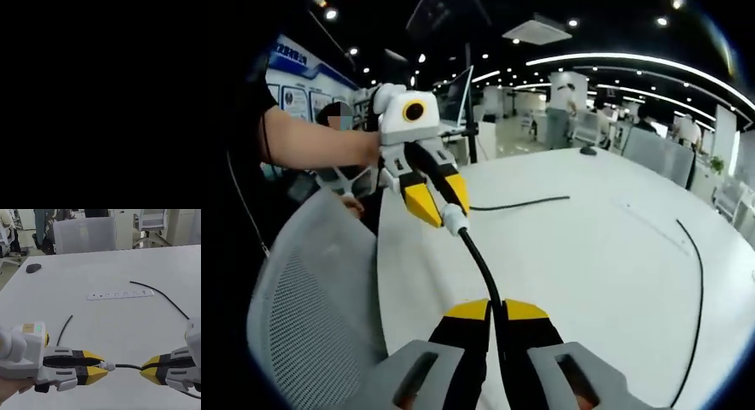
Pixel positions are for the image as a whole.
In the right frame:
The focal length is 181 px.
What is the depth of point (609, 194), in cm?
44.8
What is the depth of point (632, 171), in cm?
62.6
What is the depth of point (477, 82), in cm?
461.8
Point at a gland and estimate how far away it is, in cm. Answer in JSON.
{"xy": [454, 222], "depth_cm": 15.2}
